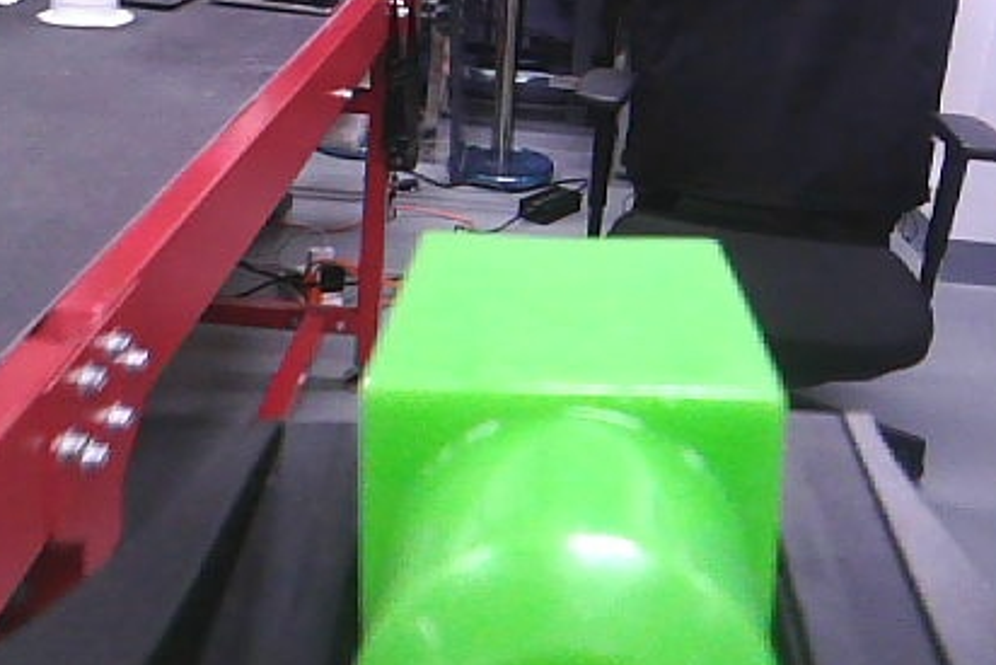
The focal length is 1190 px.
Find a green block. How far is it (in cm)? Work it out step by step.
Pixel: (576, 405)
Edges: (362, 512), (778, 515)
Span in pixels = sqrt((778 - 362)**2 + (515 - 512)**2) = 416 px
Actual span ~ 3.0 cm
Distance = focal length * actual span / span in pixels = 1190 * 3.0 / 416 = 8.6 cm
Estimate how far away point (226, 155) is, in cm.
104.1
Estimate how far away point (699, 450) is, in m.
0.086
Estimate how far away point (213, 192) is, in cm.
97.6
